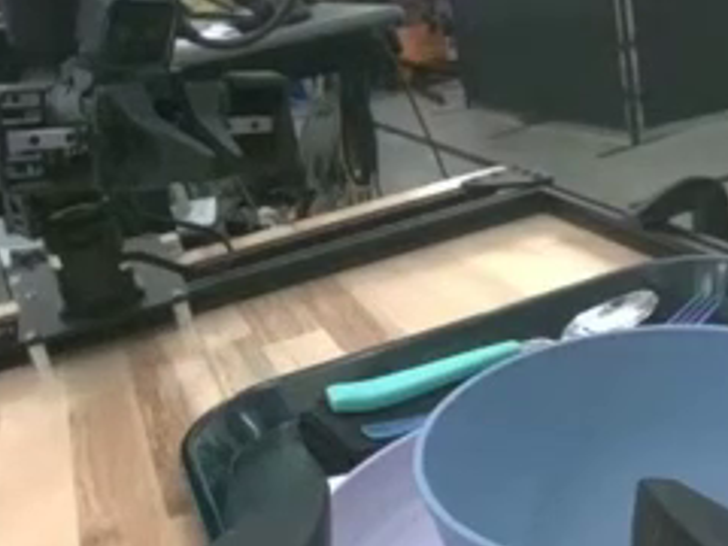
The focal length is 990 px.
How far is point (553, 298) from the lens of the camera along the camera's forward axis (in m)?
0.572

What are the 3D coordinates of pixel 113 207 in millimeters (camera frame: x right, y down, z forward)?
(-179, -46, 719)

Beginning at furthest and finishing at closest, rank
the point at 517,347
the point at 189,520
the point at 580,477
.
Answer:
the point at 517,347 > the point at 189,520 > the point at 580,477

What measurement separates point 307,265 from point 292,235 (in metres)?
0.062

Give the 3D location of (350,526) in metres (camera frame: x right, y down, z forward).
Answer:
(-0.005, 0.098, 0.375)

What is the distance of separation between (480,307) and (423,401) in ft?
0.447

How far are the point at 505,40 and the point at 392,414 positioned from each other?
160.98 inches

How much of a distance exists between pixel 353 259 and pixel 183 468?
0.325 meters

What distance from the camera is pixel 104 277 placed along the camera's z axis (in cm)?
71.4

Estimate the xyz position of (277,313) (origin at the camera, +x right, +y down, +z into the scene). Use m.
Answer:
(-0.060, 0.030, 0.698)

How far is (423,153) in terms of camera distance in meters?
4.149

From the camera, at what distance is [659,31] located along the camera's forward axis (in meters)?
3.852

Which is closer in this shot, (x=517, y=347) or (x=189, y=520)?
(x=189, y=520)

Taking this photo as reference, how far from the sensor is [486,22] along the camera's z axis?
4463 mm

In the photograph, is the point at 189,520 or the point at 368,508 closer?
the point at 368,508

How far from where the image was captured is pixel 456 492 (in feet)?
1.054

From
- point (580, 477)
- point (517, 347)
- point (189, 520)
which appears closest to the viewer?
point (580, 477)

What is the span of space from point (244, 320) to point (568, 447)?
376 mm

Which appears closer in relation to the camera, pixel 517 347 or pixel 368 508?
pixel 368 508

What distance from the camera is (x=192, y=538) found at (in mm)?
444

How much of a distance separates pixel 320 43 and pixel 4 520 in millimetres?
988

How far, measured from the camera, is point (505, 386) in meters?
0.350

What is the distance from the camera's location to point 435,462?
1.031 feet
